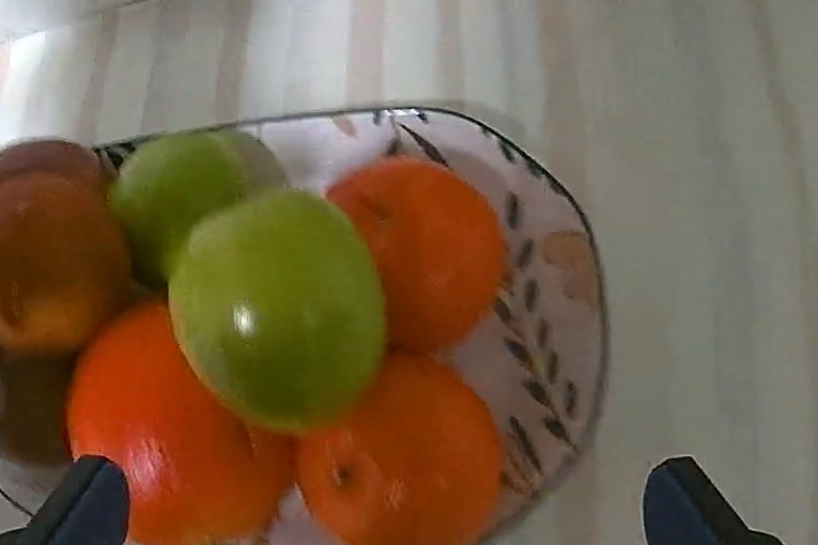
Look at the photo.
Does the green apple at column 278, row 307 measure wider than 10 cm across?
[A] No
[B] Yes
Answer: A
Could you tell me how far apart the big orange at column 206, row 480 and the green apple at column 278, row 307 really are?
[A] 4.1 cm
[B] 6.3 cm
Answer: B
